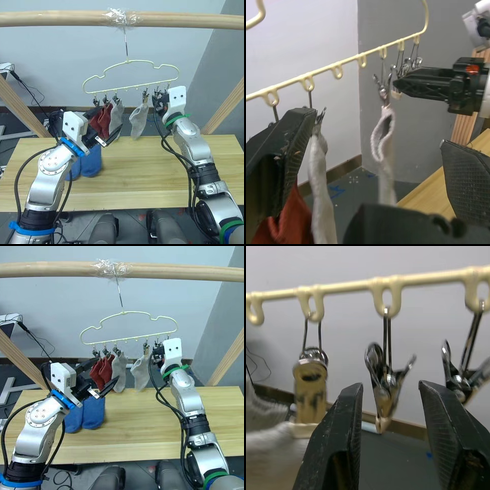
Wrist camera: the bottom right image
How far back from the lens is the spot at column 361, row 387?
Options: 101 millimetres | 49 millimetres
101 millimetres
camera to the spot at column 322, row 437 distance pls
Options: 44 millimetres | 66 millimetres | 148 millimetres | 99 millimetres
66 millimetres
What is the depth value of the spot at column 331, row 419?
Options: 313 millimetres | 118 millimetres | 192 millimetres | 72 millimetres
72 millimetres
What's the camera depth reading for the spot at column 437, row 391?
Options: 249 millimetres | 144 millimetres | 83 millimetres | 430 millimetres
83 millimetres
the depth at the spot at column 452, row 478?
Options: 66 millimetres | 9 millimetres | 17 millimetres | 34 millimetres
66 millimetres
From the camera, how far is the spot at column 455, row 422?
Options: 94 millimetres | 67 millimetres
67 millimetres
